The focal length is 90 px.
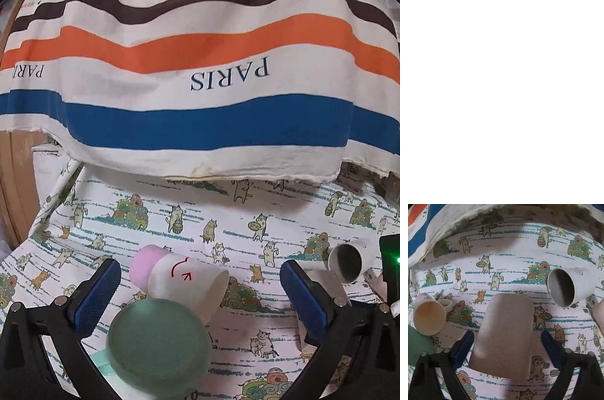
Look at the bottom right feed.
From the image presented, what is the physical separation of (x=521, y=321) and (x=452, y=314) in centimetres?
17.0

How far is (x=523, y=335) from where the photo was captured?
0.289 feet

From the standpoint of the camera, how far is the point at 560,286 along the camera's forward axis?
0.195 meters

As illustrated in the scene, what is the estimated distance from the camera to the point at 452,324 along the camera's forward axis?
173 millimetres

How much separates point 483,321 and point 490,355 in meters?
0.042

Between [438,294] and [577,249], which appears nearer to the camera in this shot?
[577,249]

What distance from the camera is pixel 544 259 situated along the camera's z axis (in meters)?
0.198

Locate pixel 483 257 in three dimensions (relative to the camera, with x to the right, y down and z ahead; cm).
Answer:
(-5.8, -11.7, 21.6)

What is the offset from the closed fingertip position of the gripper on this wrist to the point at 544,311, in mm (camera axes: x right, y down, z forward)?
(74, -22, 49)

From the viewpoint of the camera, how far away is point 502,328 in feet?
0.301

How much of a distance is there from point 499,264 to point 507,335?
192 millimetres

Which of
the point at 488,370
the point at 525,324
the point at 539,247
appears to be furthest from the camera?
the point at 539,247

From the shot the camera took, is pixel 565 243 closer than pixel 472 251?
Yes

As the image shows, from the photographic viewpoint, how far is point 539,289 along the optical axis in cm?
21.8

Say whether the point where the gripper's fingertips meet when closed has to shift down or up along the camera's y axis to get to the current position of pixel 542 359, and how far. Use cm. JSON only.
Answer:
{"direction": "down", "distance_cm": 5.0}

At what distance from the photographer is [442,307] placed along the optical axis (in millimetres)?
162

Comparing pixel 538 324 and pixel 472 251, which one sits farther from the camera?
pixel 472 251

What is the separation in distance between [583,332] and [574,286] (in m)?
0.100

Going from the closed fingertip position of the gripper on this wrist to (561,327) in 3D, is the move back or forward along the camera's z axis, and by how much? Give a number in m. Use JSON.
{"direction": "forward", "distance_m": 0.023}

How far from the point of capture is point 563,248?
0.535 ft

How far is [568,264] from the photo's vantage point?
0.610 feet

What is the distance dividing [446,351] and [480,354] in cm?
3.3

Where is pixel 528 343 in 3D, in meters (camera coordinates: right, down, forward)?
(0.022, 0.042, 0.084)

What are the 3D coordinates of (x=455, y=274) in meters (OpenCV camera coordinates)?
(-0.156, -0.086, 0.251)

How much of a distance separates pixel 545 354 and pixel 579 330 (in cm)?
9.1

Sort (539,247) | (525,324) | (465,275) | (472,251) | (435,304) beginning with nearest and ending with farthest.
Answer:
1. (525,324)
2. (435,304)
3. (539,247)
4. (472,251)
5. (465,275)

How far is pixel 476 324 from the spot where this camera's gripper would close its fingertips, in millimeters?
76
